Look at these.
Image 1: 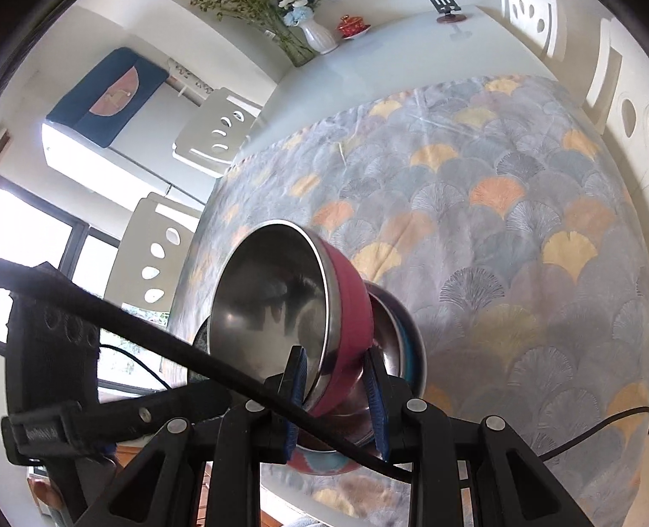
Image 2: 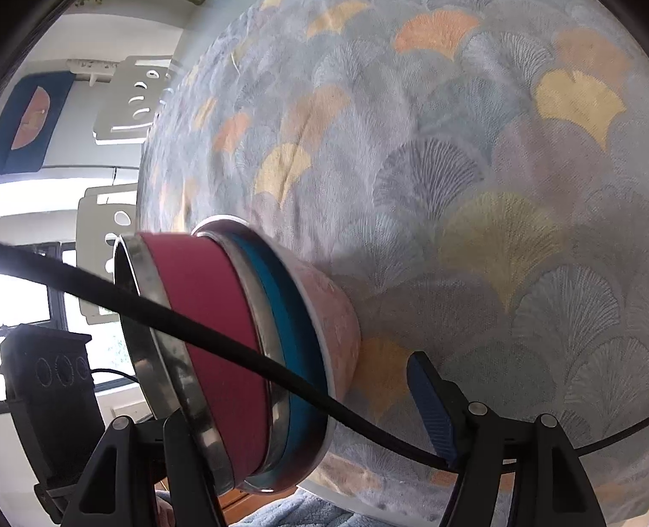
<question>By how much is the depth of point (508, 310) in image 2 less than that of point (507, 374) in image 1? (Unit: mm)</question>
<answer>56 millimeters</answer>
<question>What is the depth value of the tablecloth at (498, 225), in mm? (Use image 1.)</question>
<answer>192 millimeters</answer>
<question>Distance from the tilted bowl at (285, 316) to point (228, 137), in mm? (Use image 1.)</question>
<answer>733 millimeters</answer>
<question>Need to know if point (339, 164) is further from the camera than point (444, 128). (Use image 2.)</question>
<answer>yes</answer>
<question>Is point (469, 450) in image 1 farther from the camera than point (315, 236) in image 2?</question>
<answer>no</answer>
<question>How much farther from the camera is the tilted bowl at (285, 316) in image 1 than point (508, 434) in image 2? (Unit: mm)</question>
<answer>137 millimeters</answer>
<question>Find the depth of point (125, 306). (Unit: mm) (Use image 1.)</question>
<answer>517 millimeters</answer>
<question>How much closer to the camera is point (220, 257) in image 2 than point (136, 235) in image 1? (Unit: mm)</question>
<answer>470 millimeters</answer>
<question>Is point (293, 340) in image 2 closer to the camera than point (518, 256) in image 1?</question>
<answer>yes</answer>
